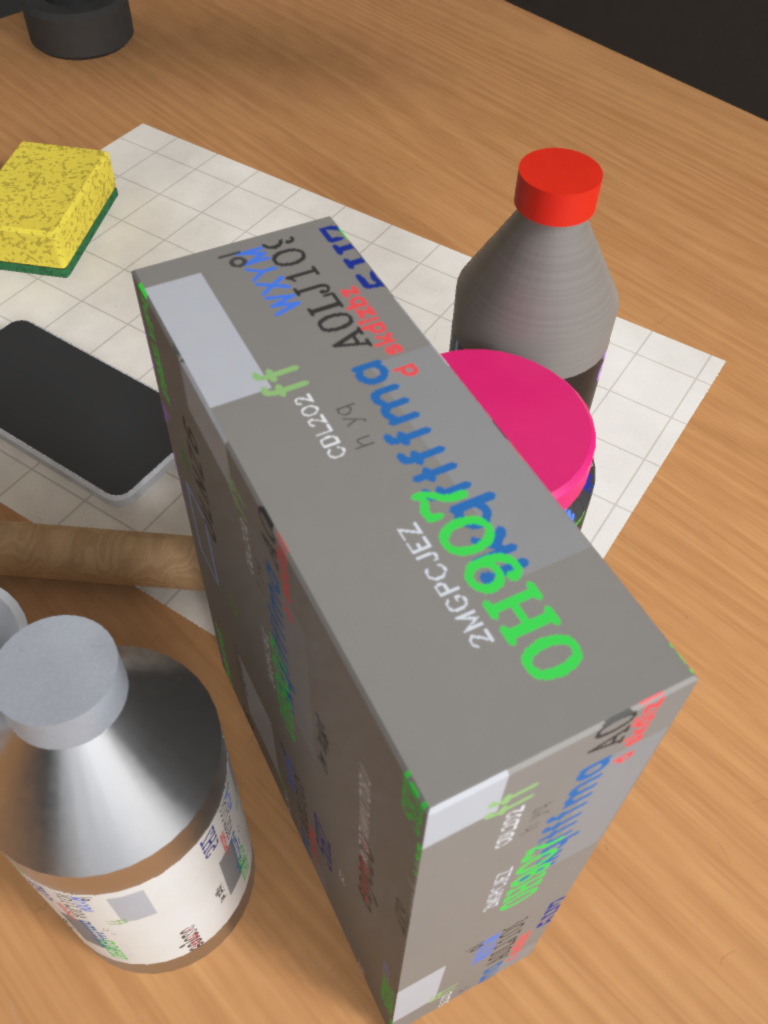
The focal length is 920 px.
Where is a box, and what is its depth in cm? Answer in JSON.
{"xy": [398, 610], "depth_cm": 17.6}
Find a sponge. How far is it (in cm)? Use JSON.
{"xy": [52, 206], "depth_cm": 55.4}
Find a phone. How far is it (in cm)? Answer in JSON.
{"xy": [81, 415], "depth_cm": 48.1}
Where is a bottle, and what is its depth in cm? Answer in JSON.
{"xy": [120, 795], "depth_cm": 23.6}
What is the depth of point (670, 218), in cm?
61.7
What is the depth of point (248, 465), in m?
0.197
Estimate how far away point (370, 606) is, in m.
0.176
